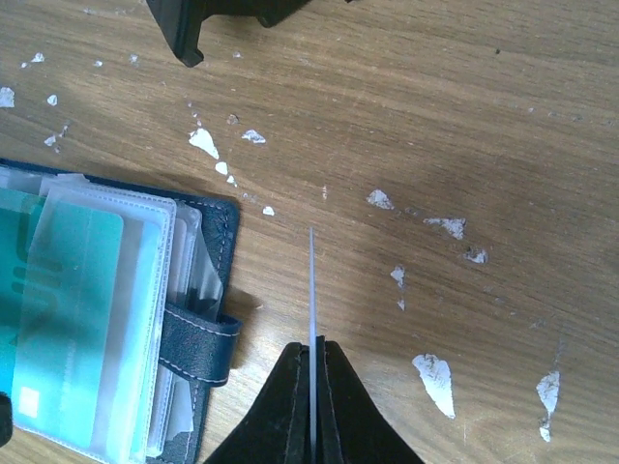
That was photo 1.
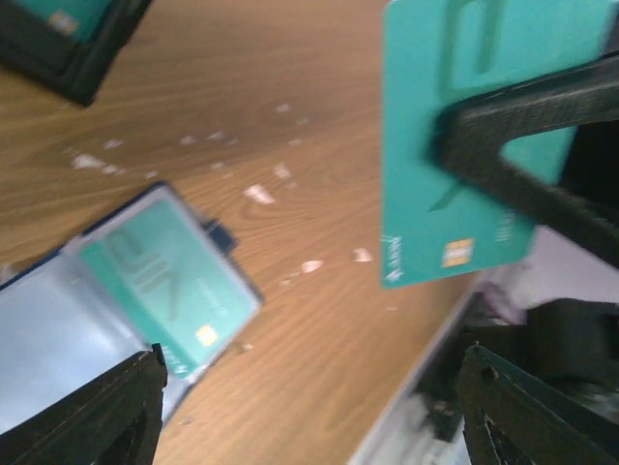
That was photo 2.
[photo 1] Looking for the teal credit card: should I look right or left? left
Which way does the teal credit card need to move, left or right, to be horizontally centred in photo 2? right
